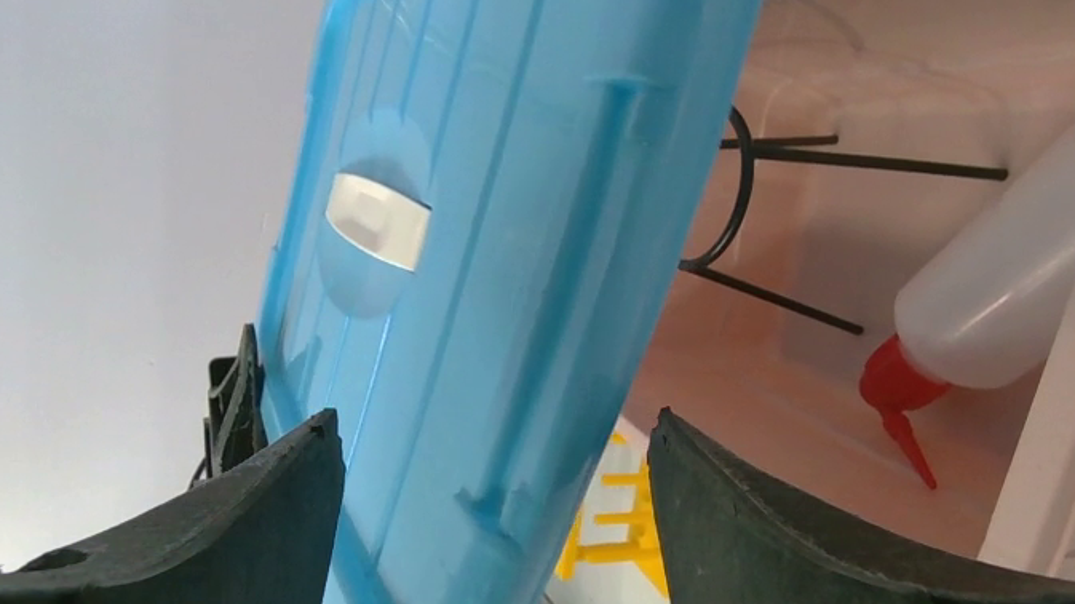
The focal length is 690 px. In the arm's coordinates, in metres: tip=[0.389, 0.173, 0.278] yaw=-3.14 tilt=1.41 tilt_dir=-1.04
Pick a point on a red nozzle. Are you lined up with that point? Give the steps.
Red nozzle: pixel (901, 377)
Spot straight below the gripper: (496, 423)
Error right in the picture: about -0.097 m (measured in the arm's xy plane; from this camera angle, the point appears right of the landing spot)
Error up in the picture: about 0.023 m
Picture right, in the arm's axes = (cos(yaw), sin(yaw)) = (cos(-3.14), sin(-3.14)) = (-1.000, -0.002)
Picture up, in the arm's axes = (-sin(yaw), cos(yaw)) = (0.002, -1.000)
Move = error right * picture right + error up * picture up = -0.097 * (-1.000, -0.002) + 0.023 * (0.002, -1.000) = (0.097, -0.023) m
New position = tip + move = (0.389, 0.173) + (0.097, -0.023) = (0.486, 0.150) m
Distance to move = sqrt(0.097^2 + (-0.023)^2) = 0.100 m
Lined up (within 0.02 m)? 0.100 >= 0.02, so no
